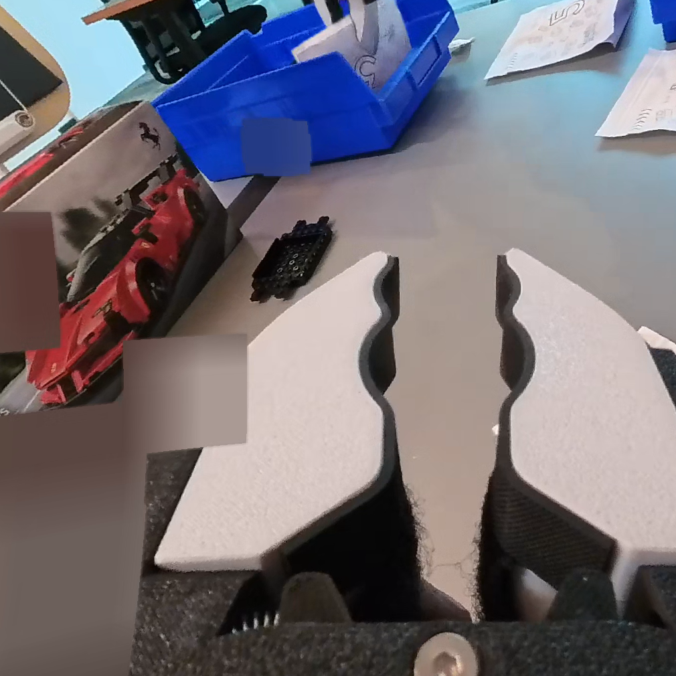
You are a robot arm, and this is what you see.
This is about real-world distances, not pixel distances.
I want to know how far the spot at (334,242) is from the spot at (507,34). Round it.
It comes to 0.38 m.
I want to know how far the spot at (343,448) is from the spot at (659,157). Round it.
It comes to 0.36 m.
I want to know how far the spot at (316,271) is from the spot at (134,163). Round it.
It comes to 0.16 m.
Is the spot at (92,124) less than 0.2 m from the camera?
no
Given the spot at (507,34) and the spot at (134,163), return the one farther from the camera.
The spot at (507,34), I'd say.
